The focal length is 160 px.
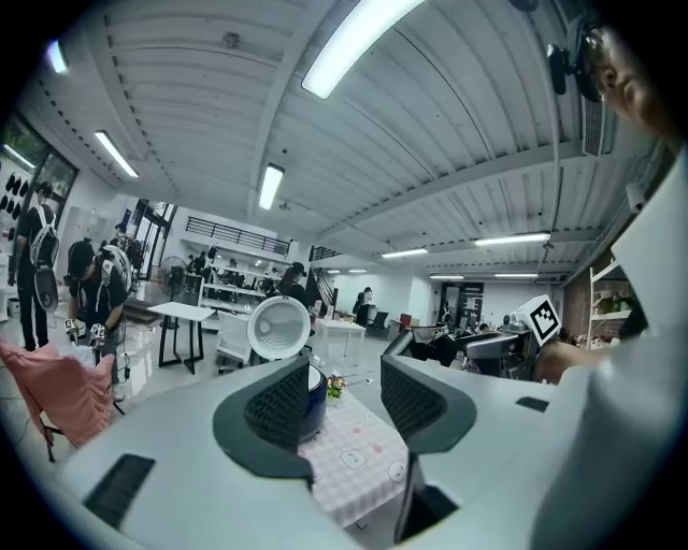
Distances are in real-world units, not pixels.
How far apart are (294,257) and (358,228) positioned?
1958mm

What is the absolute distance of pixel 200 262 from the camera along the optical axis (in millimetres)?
2747

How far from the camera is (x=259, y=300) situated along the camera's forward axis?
12.543 ft

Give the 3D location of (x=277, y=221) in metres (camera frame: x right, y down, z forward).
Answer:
(-1.645, -1.438, 3.840)

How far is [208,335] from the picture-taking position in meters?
2.511

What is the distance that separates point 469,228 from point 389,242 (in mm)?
1889

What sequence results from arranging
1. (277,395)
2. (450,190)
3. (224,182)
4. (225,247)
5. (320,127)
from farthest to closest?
1. (225,247)
2. (224,182)
3. (450,190)
4. (320,127)
5. (277,395)

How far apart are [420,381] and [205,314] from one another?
94.67 inches

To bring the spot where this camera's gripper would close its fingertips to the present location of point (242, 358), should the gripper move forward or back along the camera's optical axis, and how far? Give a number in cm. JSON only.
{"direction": "forward", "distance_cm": 140.3}

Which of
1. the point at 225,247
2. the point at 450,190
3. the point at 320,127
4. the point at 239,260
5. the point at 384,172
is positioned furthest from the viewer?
the point at 239,260

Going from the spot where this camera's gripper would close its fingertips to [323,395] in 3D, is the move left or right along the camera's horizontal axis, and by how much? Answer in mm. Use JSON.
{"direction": "left", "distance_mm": 73}

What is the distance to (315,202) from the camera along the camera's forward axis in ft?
9.332

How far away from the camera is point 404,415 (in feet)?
0.216

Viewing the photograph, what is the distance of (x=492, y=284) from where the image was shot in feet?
13.106

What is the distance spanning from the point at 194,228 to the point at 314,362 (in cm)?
485.1

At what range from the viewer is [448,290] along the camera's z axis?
4.659 metres

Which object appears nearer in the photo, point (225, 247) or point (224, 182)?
point (224, 182)

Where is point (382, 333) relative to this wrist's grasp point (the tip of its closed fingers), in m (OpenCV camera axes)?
(1.256, 1.729, 4.930)

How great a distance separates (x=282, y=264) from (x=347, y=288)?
2200mm

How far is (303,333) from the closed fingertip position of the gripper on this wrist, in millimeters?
651

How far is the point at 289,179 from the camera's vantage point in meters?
2.233

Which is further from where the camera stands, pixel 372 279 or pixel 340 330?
pixel 372 279

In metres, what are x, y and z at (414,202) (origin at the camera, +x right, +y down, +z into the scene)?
(0.992, -1.061, 2.041)

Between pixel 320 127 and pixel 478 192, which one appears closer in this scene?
pixel 320 127

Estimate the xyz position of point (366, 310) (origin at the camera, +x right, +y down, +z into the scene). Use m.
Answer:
(0.717, 1.015, 4.989)

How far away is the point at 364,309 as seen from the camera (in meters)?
4.989

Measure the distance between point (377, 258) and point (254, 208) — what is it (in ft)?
11.337
